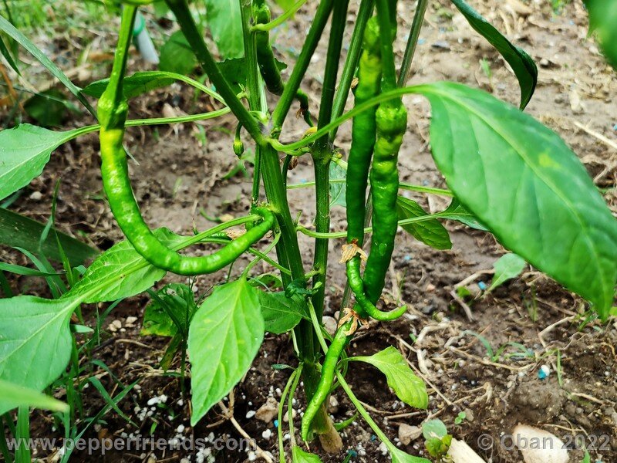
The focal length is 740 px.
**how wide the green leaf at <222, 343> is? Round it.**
About 4 cm across.

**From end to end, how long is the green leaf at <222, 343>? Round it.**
Roughly 8 cm.

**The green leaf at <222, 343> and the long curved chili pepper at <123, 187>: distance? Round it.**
Close to 9 cm.

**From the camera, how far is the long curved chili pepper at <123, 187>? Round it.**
38 cm from the camera.

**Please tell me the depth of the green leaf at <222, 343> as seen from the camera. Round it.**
It's 37 cm away.

